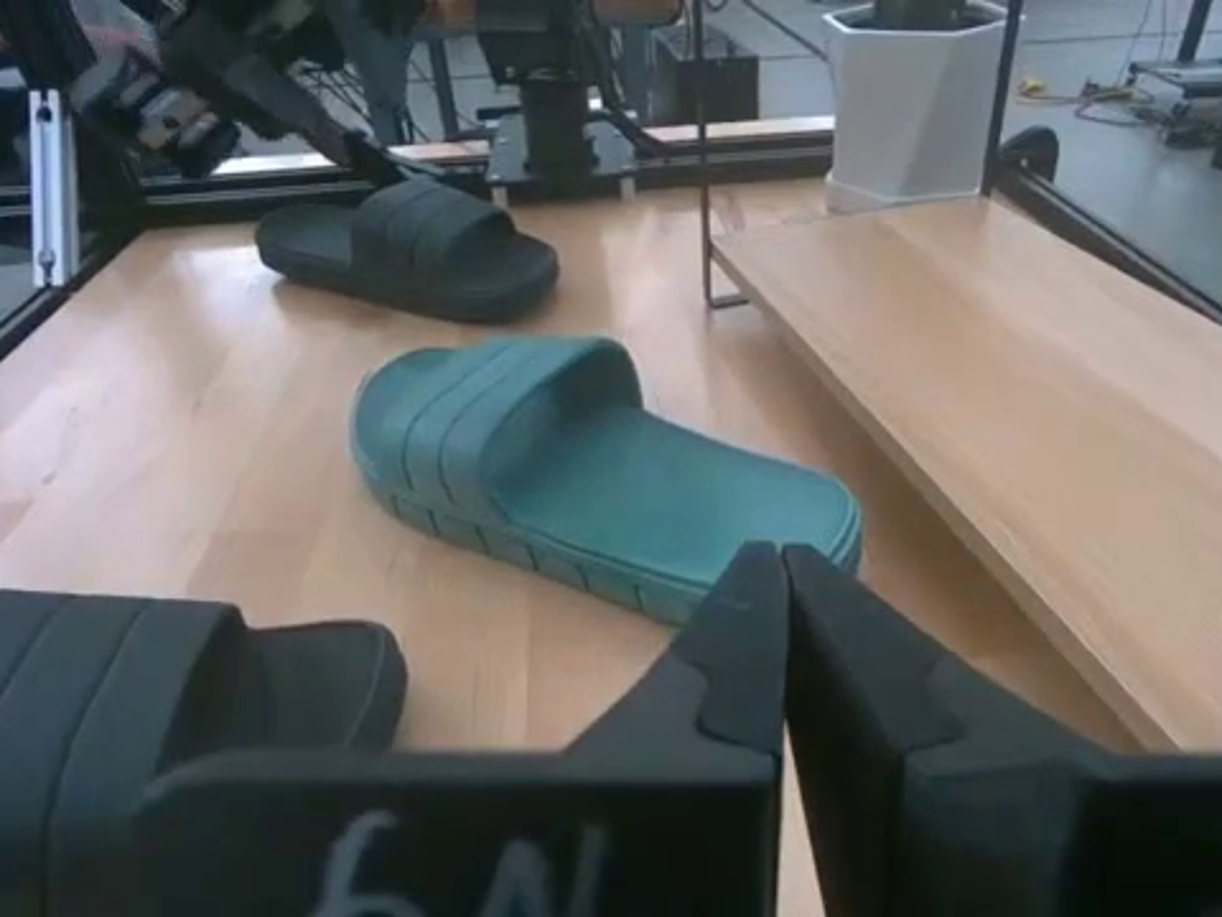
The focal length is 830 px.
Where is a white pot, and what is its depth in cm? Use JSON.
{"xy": [917, 77], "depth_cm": 56.6}
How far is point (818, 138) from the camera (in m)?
0.777
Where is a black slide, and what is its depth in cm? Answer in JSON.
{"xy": [423, 253], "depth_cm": 51.4}
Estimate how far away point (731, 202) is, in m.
0.696
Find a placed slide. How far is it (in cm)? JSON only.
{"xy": [515, 454], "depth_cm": 34.4}
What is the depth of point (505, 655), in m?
0.311
